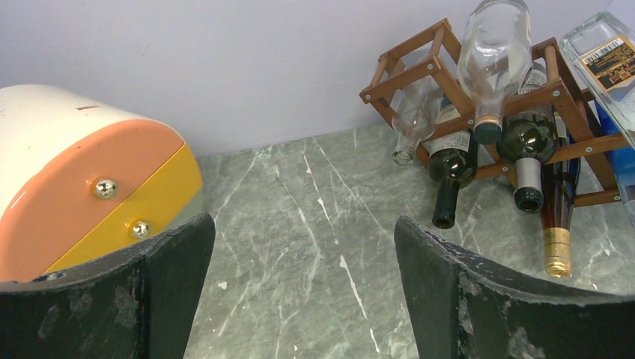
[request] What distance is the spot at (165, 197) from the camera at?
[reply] Around 0.396 m.
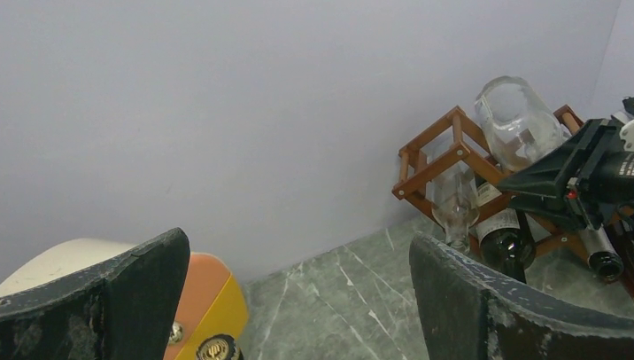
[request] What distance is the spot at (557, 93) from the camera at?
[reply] Around 0.783 m.
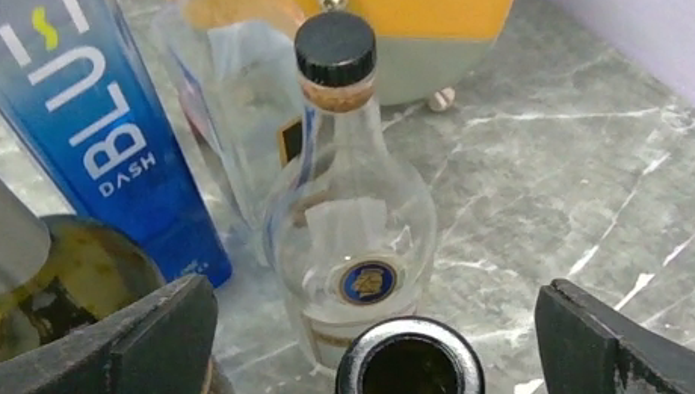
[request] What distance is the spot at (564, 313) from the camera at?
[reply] Around 0.123 m.
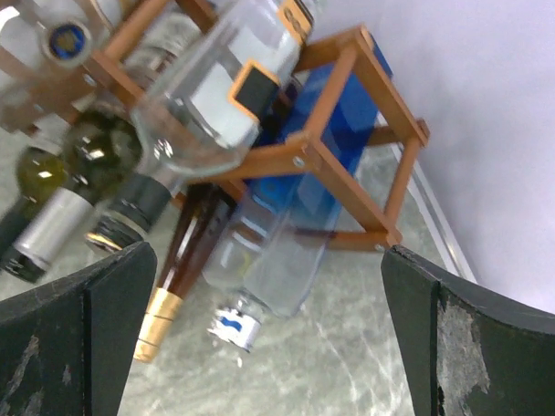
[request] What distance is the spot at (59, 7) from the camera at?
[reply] Around 0.271 m.
